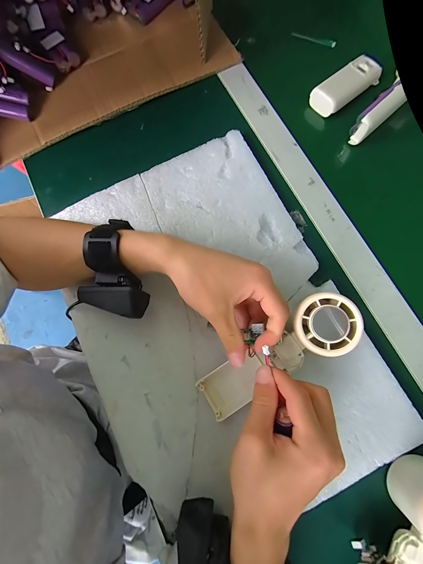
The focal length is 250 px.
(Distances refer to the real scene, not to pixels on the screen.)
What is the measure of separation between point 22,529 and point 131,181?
334mm

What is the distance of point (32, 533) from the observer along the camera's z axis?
17.9cm

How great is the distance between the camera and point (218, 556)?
19.9 cm

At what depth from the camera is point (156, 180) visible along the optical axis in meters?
0.320

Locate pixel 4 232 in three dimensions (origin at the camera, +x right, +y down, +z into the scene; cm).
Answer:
(-20.4, -4.9, 24.9)

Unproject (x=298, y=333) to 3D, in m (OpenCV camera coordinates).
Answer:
(0.078, 0.046, 0.227)

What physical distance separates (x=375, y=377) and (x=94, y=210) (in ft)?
1.215

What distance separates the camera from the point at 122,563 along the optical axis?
279 millimetres

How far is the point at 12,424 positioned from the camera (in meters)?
0.213

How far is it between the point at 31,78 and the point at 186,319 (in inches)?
15.34

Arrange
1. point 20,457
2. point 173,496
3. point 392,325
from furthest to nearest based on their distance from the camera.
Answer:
1. point 392,325
2. point 173,496
3. point 20,457

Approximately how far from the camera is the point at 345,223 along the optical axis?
30.7 centimetres

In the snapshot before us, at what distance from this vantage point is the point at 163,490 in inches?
9.70

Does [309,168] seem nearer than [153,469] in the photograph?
No

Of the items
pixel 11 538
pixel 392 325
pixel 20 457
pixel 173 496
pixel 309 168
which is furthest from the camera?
pixel 309 168

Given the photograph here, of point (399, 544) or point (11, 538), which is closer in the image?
point (11, 538)

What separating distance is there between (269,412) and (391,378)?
0.150m

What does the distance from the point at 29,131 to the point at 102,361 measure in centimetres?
33.0

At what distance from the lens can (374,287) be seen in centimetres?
28.8

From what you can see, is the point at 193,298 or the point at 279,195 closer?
the point at 193,298

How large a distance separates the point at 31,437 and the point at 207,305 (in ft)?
0.631

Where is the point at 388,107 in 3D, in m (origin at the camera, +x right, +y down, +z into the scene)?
(0.213, -0.210, 0.304)

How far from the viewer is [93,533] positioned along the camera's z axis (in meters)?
0.220
